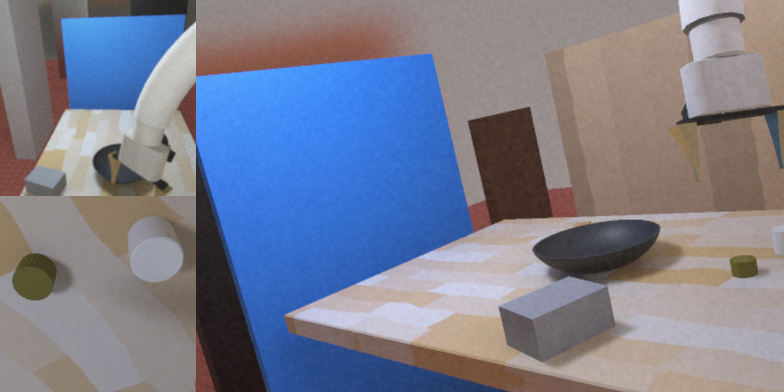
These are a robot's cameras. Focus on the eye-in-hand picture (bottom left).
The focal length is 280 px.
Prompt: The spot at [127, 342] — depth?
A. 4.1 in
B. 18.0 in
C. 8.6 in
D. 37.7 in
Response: C.

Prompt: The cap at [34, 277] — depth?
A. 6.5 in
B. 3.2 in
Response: A.

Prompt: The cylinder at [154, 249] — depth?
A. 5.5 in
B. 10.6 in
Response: A.

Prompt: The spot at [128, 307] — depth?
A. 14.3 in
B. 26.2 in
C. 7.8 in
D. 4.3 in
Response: C.

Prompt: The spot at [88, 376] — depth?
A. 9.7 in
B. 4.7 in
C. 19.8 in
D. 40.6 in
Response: A.

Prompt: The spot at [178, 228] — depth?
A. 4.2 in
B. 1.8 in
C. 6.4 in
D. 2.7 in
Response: C.

